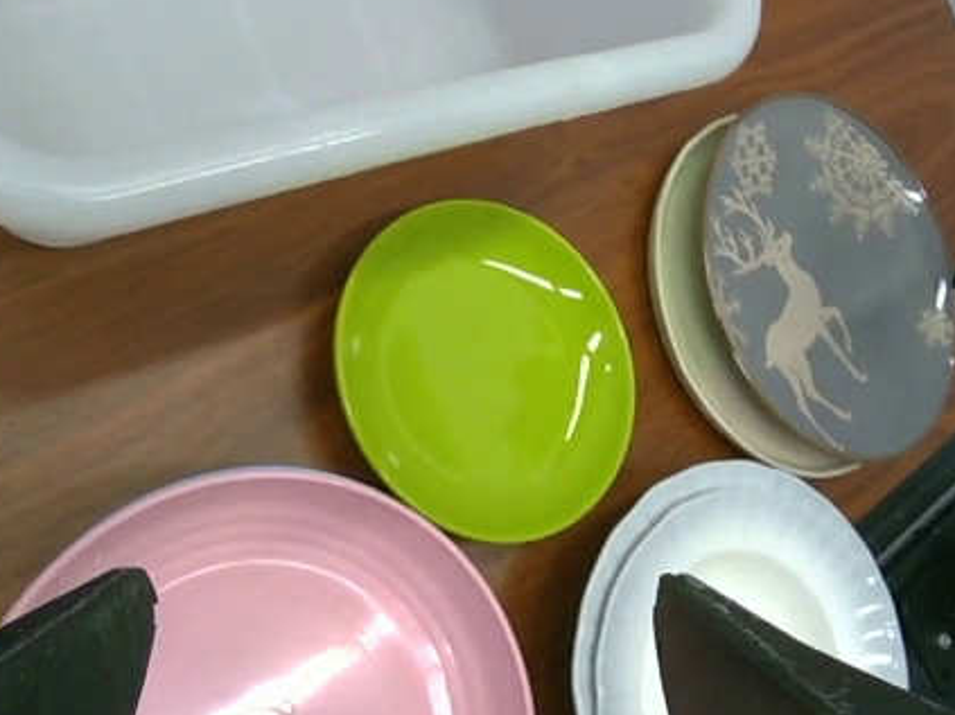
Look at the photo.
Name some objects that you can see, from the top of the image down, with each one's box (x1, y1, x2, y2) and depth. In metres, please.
- beige plate: [648, 115, 858, 478], 0.448 m
- green plate: [336, 201, 634, 544], 0.395 m

